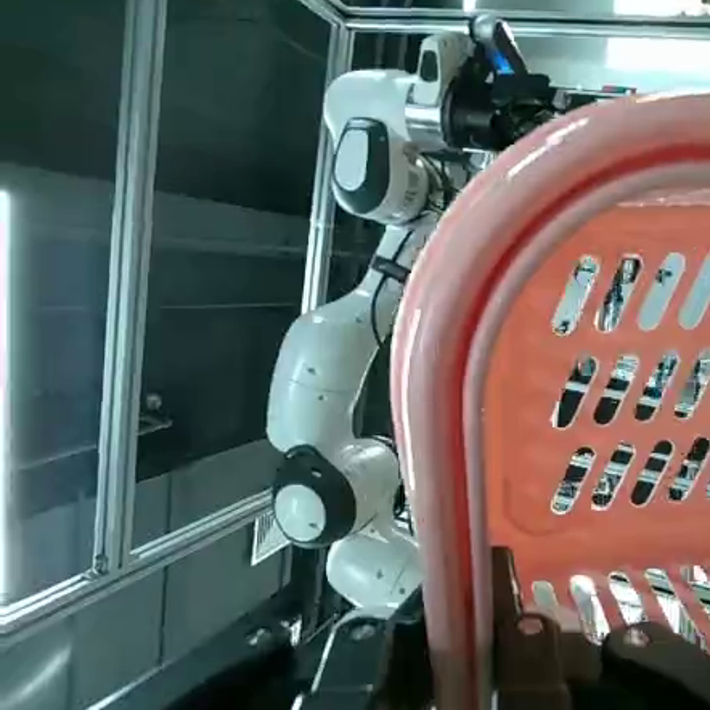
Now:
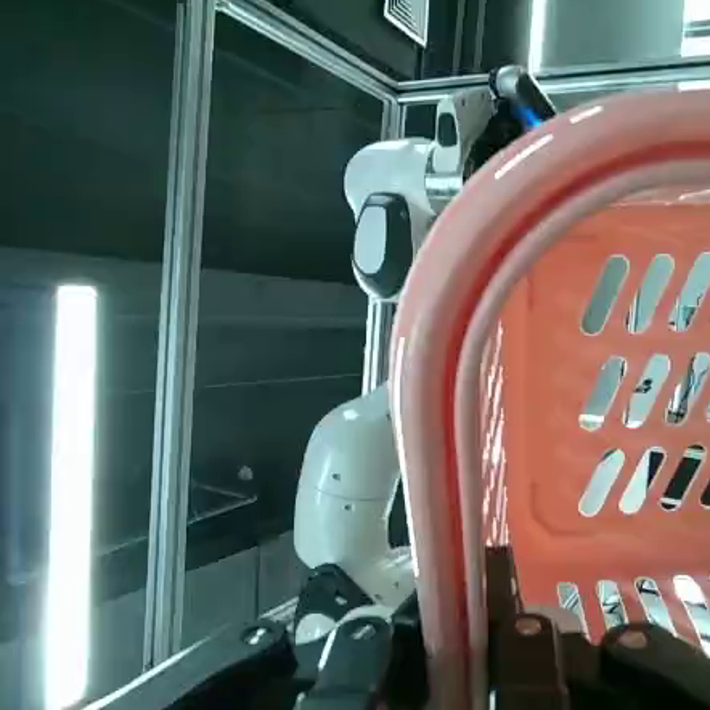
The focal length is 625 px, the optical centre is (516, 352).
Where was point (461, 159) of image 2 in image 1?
[440, 94]
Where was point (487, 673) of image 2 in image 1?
on the gripper
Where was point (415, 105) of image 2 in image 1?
[366, 31]
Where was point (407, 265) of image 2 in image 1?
[384, 186]
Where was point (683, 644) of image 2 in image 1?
on the gripper
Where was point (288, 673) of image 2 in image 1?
on the gripper
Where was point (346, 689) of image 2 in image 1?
on the gripper
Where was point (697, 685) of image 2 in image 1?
on the gripper
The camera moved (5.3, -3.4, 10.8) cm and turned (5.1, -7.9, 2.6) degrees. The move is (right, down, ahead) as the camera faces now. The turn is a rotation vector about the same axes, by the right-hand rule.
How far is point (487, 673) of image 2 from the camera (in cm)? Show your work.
Match in image 1: it moves with the camera, so can't triangulate
Depth ≈ 10.8 cm
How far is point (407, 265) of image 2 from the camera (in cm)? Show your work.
Match in image 1: (384, 186)
Lens distortion: small
Without the rotation = (384, 186) rotated by (-5.1, 7.9, -2.6) degrees = (468, 251)
Shift in x = 468 - 407 = 61 px
Pixels from centre = 468 - 516 = -48 px
Depth = (focal length × move right - pixels from centre × move ahead) / shift = (625 × 5.3 - (-48) × 10.8) / 61 = (3312.5 - (-518.4)) / 61 = 3830.9 / 61 = 62.8 cm
